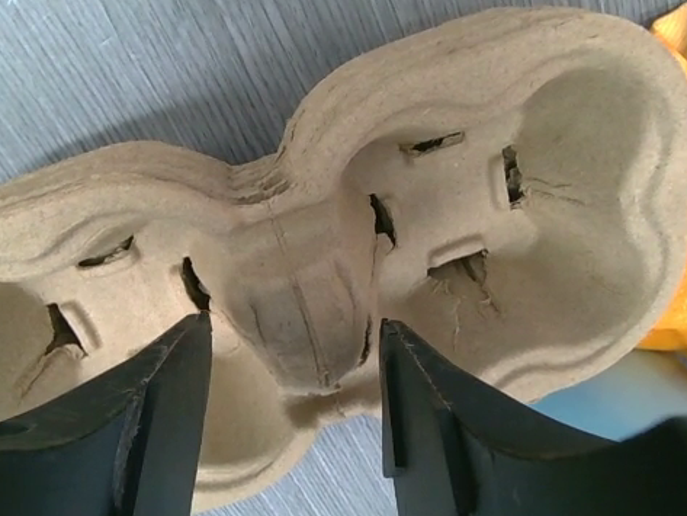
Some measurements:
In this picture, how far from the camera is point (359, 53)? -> 19.2 cm
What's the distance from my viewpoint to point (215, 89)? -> 18.6 cm
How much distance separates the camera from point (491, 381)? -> 17.2 cm
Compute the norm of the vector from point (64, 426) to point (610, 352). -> 15.4 cm
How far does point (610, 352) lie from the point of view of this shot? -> 17.3 cm
